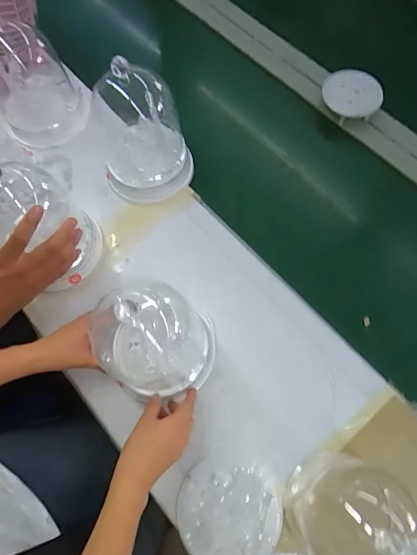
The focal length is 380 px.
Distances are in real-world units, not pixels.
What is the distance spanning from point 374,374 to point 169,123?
1.627ft

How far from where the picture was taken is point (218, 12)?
76.4 cm

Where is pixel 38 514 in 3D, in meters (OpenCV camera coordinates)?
(-0.190, 0.265, 0.427)

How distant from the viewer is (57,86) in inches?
27.80

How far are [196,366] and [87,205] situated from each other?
372 mm

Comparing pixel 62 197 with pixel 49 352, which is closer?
pixel 49 352

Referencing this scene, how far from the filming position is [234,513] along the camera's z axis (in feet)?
1.576

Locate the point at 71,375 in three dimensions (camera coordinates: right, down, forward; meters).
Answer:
(-0.204, 0.146, 0.568)

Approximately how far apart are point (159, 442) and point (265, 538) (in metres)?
0.197

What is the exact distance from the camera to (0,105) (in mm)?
723

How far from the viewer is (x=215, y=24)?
0.767 m

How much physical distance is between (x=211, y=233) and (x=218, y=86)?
37.1cm

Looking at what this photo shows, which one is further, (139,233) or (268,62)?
(268,62)

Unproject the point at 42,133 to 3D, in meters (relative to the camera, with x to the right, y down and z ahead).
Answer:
(-0.309, -0.268, 0.709)

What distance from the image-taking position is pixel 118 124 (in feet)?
2.257

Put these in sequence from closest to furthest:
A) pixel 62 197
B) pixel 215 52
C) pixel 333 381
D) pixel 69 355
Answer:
1. pixel 69 355
2. pixel 333 381
3. pixel 62 197
4. pixel 215 52

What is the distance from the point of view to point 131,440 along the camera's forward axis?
41.7cm

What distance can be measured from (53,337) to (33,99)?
1.646 ft

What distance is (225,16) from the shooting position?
2.467 feet

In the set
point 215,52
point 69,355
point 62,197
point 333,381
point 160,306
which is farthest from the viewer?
point 215,52

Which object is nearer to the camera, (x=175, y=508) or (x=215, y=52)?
(x=175, y=508)

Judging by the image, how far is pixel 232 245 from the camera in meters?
0.600

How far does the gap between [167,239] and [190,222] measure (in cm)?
4.6
